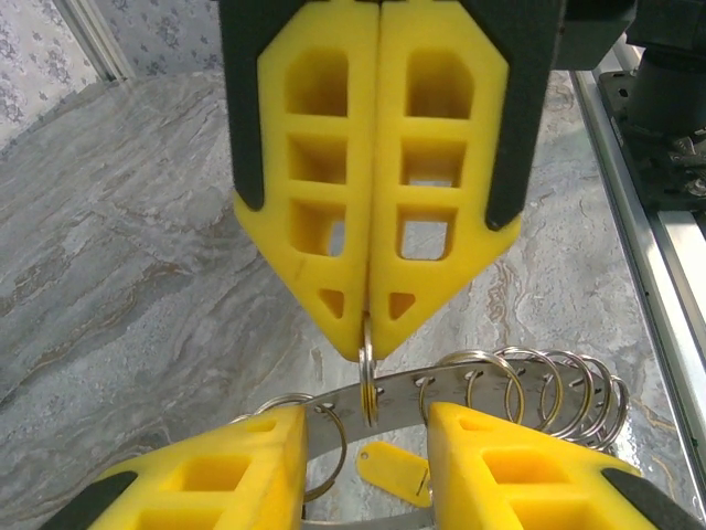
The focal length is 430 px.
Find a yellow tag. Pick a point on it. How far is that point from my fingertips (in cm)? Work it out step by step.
Where the fingertips would meet: pixel (364, 428), depth ≈ 9.3 cm
Yellow tag: pixel (391, 468), depth ≈ 22.4 cm
Forward = object depth - fingertip depth = 22.4 - 9.3 = 13.1 cm
Right of the fingertips ≈ 1.6 cm
Down from the fingertips ≈ 7.0 cm
Total distance = √(forward² + right² + down²) = √(13.1² + 1.6² + 7.0²) = 14.9 cm
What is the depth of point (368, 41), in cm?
6.6
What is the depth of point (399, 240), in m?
0.080
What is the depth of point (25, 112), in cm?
62.6
